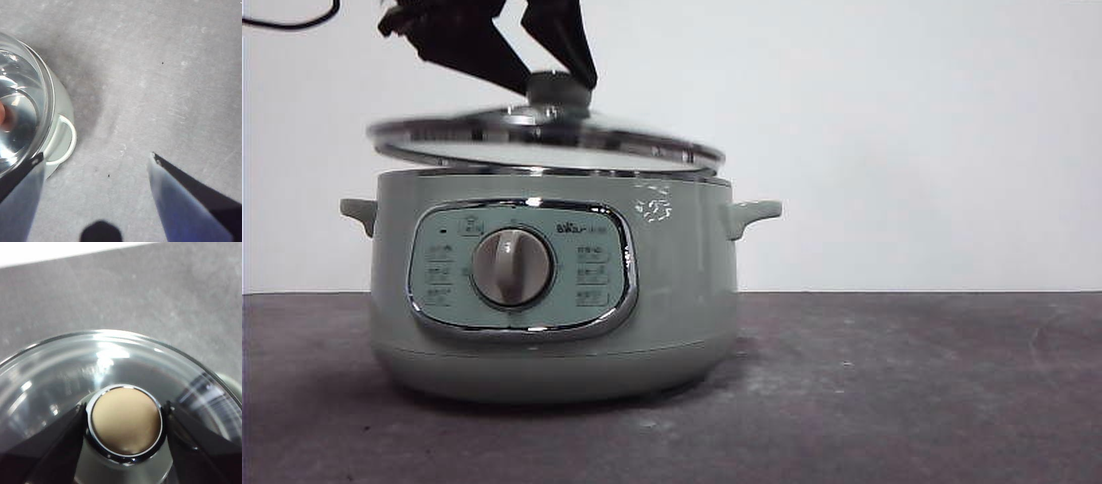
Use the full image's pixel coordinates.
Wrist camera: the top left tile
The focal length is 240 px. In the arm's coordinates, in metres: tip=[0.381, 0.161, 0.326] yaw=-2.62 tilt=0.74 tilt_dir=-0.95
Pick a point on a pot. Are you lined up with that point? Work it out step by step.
Pot: at (61, 139)
Going straight down, the gripper lands at: (111, 190)
Gap right in the image ≈ -0.067 m
Gap up in the image ≈ 0.063 m
Image right, in the arm's axes = (cos(yaw), sin(yaw)) = (cos(-2.62), sin(-2.62)) = (-0.867, -0.498)
Image up, in the arm's axes = (-sin(yaw), cos(yaw)) = (0.498, -0.867)
Move = gap right × image right + gap up × image up = -0.067 × (-0.867, -0.498) + 0.063 × (0.498, -0.867) = (0.089, -0.021) m
Target = tip + move = (0.381, 0.161) + (0.089, -0.021) = (0.470, 0.140) m
Length of the move = √(0.089² + (-0.021)²) = 0.091 m
Lined up (within 0.02 m)? 0.091 ≥ 0.02, so no
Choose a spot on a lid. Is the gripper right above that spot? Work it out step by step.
Lid: at (1, 63)
Going straight down, the gripper lands at: (111, 190)
Gap right in the image ≈ -0.168 m
Gap up in the image ≈ 0.182 m
Image right, in the arm's axes = (cos(yaw), sin(yaw)) = (cos(-2.62), sin(-2.62)) = (-0.867, -0.498)
Image up, in the arm's axes = (-sin(yaw), cos(yaw)) = (0.498, -0.867)
Move = gap right × image right + gap up × image up = -0.168 × (-0.867, -0.498) + 0.182 × (0.498, -0.867) = (0.236, -0.074) m
Target = tip + move = (0.381, 0.161) + (0.236, -0.074) = (0.617, 0.087) m
Length of the move = √(0.236² + (-0.074)²) = 0.247 m
Lined up (within 0.02 m)? 0.247 ≥ 0.02, so no
